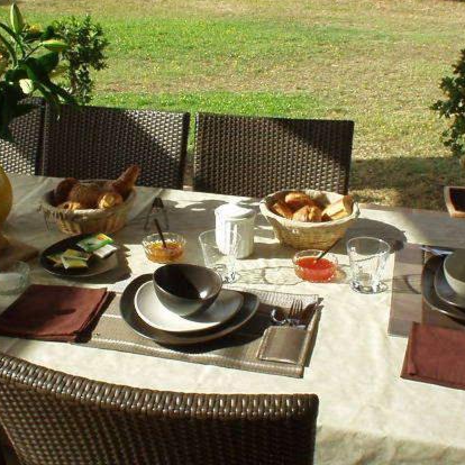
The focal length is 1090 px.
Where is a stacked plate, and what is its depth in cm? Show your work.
Pixel: (180, 326)
Edge pixels: (121, 312), (253, 316)
Span in the image = sqrt((253 - 121)^2 + (316 - 312)^2) = 132 px
Real span: about 26.6 cm
Distance from the camera = focal length * real span / span in the image = 1090 * 26.6 / 132 = 219.7 cm
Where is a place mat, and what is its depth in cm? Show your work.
Pixel: (217, 348)
Edge pixels: (82, 344), (313, 339)
Span in the image = sqrt((313 - 82)^2 + (344 - 339)^2) = 231 px
Real span: about 45.5 cm
Distance from the camera = focal length * real span / span in the image = 1090 * 45.5 / 231 = 214.7 cm
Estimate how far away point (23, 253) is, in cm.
250.0
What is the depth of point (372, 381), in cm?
202.3
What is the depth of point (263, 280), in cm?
240.8
